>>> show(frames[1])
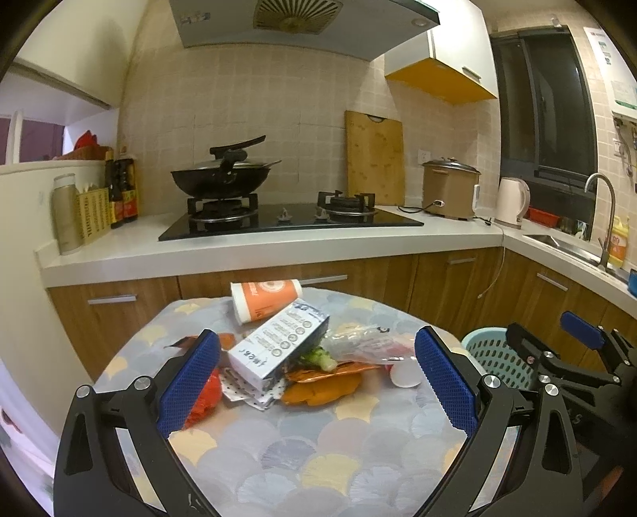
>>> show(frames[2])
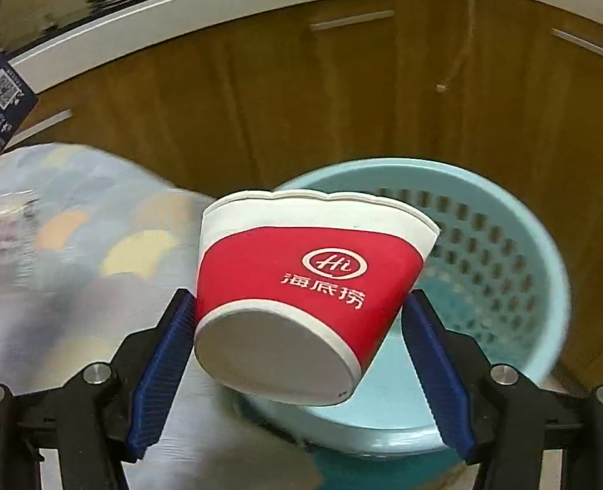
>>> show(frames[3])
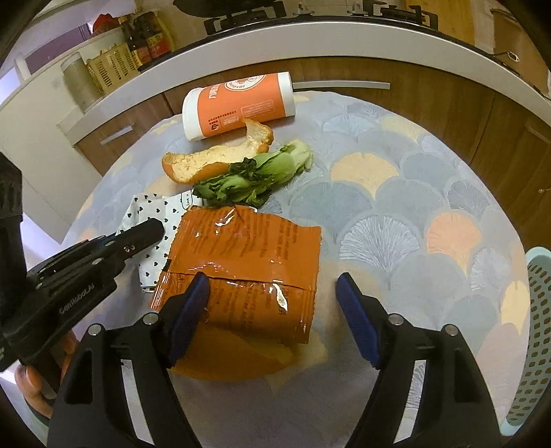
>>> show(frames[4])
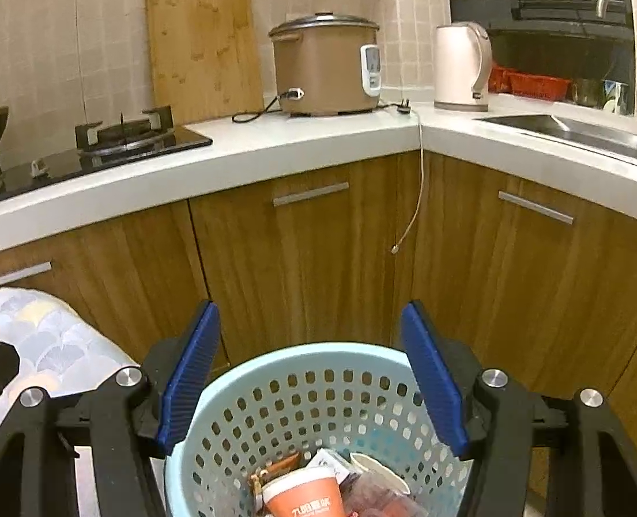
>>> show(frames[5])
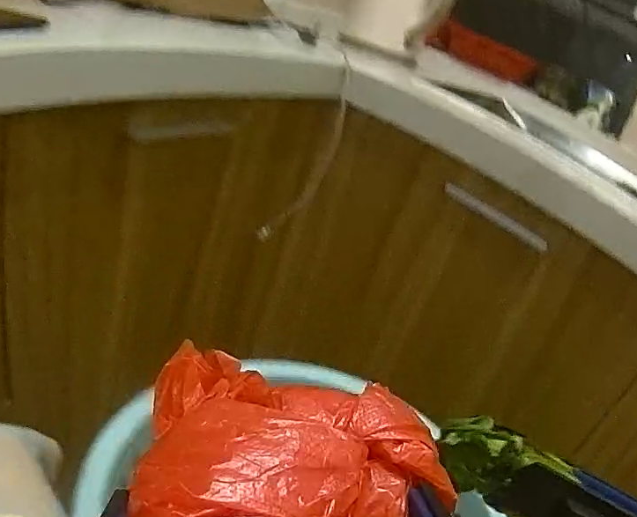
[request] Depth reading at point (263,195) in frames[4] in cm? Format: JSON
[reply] {"estimate_cm": 54.0}
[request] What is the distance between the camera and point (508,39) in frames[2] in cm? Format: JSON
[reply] {"estimate_cm": 51.0}
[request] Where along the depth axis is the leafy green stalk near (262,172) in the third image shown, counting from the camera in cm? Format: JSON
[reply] {"estimate_cm": 14.8}
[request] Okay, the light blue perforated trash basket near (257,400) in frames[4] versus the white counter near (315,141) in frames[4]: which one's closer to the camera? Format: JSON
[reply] {"estimate": "light blue perforated trash basket"}
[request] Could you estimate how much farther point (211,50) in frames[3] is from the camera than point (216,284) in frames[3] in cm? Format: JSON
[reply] {"estimate_cm": 10.0}
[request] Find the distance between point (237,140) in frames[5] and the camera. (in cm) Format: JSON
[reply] {"estimate_cm": 62.5}
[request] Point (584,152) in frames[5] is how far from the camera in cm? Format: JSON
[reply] {"estimate_cm": 94.3}
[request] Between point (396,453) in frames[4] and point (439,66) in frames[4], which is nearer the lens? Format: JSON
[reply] {"estimate": "point (396,453) in frames[4]"}
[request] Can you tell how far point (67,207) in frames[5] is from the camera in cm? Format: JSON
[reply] {"estimate_cm": 47.5}
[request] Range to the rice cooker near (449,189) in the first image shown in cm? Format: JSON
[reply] {"estimate_cm": 85.2}
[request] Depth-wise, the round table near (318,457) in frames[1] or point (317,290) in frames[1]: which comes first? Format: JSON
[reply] {"estimate": "round table near (318,457) in frames[1]"}
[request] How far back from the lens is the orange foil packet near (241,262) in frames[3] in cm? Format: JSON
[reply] {"estimate_cm": 11.6}
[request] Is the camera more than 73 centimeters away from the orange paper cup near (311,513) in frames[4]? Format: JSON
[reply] {"estimate": false}
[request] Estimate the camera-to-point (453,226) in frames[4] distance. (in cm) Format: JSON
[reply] {"estimate_cm": 64.8}
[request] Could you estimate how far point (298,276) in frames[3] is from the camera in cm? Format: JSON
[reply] {"estimate_cm": 11.2}
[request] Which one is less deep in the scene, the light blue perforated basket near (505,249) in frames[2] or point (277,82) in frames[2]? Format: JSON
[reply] {"estimate": "light blue perforated basket near (505,249) in frames[2]"}
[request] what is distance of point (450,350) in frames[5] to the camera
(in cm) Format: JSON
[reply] {"estimate_cm": 69.9}
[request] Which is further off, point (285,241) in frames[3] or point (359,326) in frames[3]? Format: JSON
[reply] {"estimate": "point (285,241) in frames[3]"}
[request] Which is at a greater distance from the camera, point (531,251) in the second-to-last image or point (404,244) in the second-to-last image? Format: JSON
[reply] {"estimate": "point (404,244) in the second-to-last image"}
